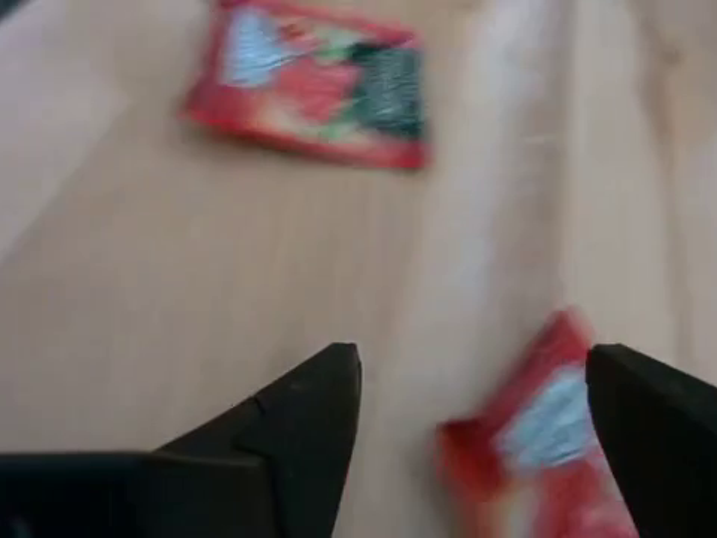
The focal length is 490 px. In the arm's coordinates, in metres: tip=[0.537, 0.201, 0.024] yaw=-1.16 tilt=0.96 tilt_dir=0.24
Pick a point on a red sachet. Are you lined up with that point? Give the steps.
Red sachet: at (545, 434)
Spot straight below the gripper: (457, 374)
Gap right in the picture ≈ 0.019 m
Gap up in the picture ≈ -0.015 m
Picture right, in the arm's axes = (cos(yaw), sin(yaw)) = (cos(-1.16), sin(-1.16)) = (0.399, -0.917)
Picture up, in the arm's axes = (-sin(yaw), cos(yaw)) = (0.917, 0.399)
Move = gap right × picture right + gap up × picture up = 0.019 × (0.399, -0.917) + (-0.015) × (0.917, 0.399) = (-0.006, -0.023) m
Goal = tip + move = (0.537, 0.201) + (-0.006, -0.023) = (0.531, 0.178) m
Length of the move = √((-0.006)² + (-0.023)²) = 0.024 m
Lined up (within 0.02 m)? 0.024 ≥ 0.02, so no
